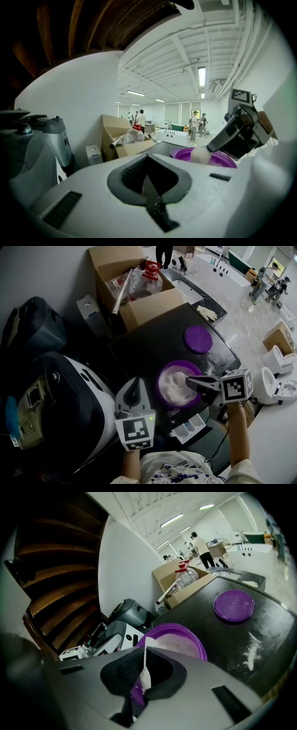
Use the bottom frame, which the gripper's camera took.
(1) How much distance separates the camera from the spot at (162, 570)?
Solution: approx. 41.2 inches
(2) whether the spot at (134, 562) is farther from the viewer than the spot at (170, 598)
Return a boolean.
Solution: true
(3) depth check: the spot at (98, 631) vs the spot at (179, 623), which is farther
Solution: the spot at (98, 631)
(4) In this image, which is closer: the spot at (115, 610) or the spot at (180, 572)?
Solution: the spot at (180, 572)
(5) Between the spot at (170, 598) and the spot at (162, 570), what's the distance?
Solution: approx. 27.5 inches
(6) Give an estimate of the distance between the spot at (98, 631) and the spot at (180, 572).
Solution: approx. 32.7 inches
